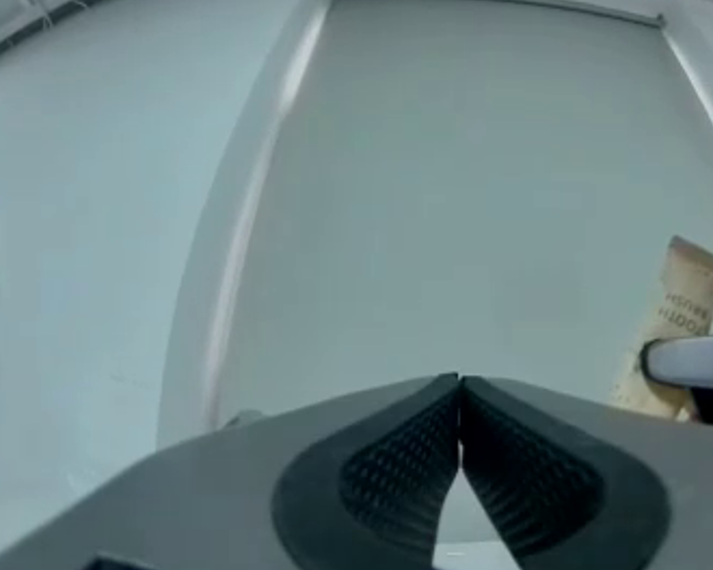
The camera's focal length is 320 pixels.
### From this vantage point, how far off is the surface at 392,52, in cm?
I'd estimate 94.3 centimetres.

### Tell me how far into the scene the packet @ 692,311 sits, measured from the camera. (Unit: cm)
Roughly 13.0 centimetres from the viewpoint.

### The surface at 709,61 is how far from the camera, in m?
Depth: 0.555 metres.

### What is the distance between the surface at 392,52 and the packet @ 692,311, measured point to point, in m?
~1.157 metres

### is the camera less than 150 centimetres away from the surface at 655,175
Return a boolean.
true

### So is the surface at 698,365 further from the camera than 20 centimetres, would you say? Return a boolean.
false

